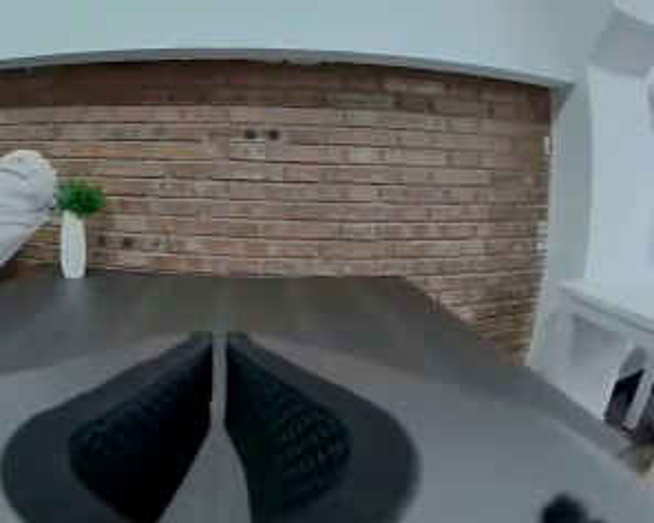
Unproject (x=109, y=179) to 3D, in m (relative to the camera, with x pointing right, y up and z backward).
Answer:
(-0.680, 0.236, -0.881)

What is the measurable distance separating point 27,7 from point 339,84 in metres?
1.060

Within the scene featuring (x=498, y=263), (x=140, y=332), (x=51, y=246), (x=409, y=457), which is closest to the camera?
(x=409, y=457)

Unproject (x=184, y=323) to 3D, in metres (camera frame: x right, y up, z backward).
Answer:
(-0.306, -0.150, -0.713)

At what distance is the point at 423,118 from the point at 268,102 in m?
0.526

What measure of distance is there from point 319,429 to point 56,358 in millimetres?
627

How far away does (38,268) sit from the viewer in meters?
0.825

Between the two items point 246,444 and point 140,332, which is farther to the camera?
point 140,332

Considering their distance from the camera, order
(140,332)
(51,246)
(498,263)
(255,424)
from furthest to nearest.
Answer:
(498,263) → (51,246) → (140,332) → (255,424)

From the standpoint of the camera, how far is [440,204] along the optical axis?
1178 millimetres

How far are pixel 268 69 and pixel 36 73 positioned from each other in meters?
0.822

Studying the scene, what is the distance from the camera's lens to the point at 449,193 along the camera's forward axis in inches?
46.33

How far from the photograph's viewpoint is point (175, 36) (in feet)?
2.307

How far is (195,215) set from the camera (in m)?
0.982

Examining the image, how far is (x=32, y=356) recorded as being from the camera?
1.500 ft

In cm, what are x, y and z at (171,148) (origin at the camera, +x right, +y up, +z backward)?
(-47.1, 33.9, -90.7)

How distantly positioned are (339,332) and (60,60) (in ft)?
3.610

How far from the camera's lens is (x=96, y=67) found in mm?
765

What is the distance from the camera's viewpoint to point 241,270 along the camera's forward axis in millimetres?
1065

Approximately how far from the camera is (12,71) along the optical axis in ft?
2.214

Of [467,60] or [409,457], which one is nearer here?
[409,457]

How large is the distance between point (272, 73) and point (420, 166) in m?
0.578

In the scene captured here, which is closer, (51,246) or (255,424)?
(255,424)
